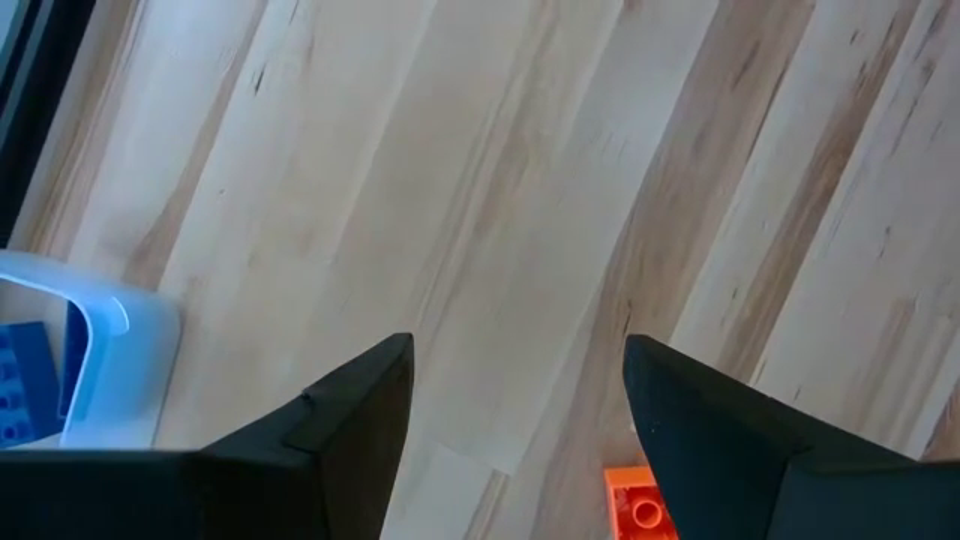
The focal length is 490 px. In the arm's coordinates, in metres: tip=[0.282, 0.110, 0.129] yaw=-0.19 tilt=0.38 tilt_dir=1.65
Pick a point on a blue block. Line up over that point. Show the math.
Blue block: at (32, 420)
Spot straight below the gripper: (533, 317)
Offset right in the picture ≈ -0.271 m
Offset up in the picture ≈ -0.056 m
Picture right, in the arm's axes = (cos(yaw), sin(yaw)) = (cos(-0.19), sin(-0.19)) = (0.982, -0.189)
Picture up, in the arm's axes = (-sin(yaw), cos(yaw)) = (0.189, 0.982)
Move = offset right * picture right + offset up * picture up = -0.271 * (0.982, -0.189) + (-0.056) * (0.189, 0.982) = (-0.277, -0.004) m
New position = tip + move = (0.282, 0.110) + (-0.277, -0.004) = (0.005, 0.106) m
Length of the move = sqrt((-0.277)^2 + (-0.004)^2) = 0.277 m
Lined up to begin with (within 0.02 m)? 0.277 >= 0.02, so no
